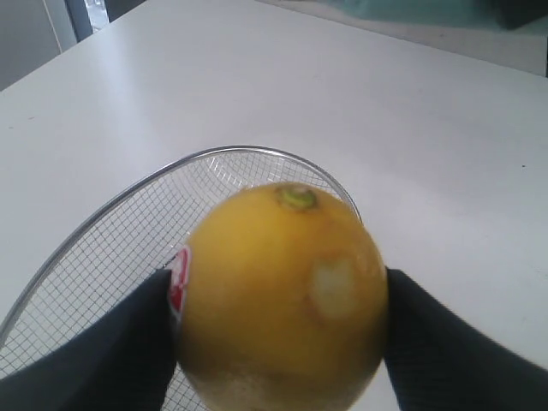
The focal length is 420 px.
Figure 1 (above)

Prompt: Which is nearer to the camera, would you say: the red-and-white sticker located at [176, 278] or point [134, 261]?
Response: red-and-white sticker located at [176, 278]

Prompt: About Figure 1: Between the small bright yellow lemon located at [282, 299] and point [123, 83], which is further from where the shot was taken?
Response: point [123, 83]

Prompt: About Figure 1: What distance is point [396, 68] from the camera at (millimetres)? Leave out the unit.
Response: 621

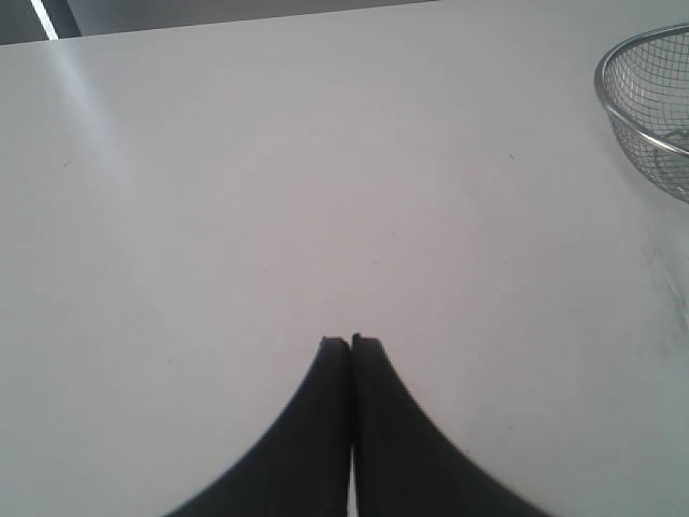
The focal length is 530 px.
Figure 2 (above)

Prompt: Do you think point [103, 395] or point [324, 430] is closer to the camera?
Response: point [324, 430]

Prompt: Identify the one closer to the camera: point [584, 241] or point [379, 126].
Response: point [584, 241]

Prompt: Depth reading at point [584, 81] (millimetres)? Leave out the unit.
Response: 473

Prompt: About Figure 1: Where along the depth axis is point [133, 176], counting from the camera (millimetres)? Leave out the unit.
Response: 454

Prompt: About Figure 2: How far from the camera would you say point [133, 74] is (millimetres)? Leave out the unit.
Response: 579

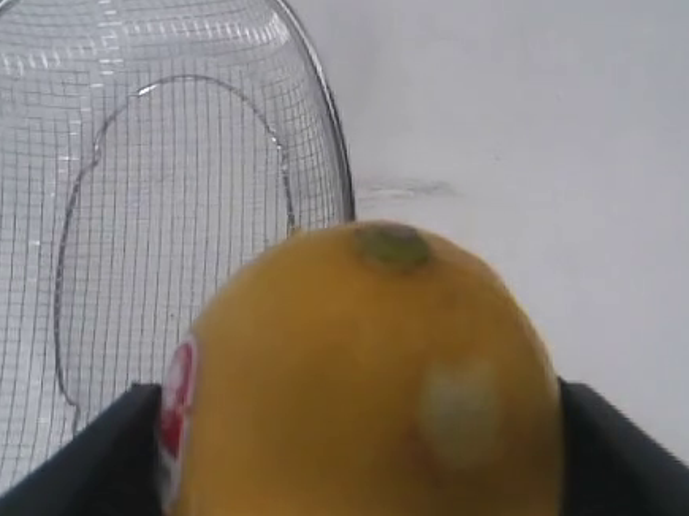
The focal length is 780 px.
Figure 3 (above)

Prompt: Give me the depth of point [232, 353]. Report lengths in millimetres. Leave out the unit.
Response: 102

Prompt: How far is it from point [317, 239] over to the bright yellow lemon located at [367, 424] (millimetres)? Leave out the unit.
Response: 30

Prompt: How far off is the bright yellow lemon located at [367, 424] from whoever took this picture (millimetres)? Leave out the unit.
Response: 95

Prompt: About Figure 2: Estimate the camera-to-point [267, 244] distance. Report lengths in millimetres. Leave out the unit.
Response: 339

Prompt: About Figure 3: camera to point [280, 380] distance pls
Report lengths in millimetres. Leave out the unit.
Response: 97

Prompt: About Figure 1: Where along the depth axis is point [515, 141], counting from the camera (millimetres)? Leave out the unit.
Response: 505

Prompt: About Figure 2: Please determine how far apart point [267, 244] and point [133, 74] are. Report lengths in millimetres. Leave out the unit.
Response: 349

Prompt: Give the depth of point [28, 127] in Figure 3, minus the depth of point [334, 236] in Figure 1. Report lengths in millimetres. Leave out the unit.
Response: 291

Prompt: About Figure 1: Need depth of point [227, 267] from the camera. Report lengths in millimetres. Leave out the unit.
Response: 94

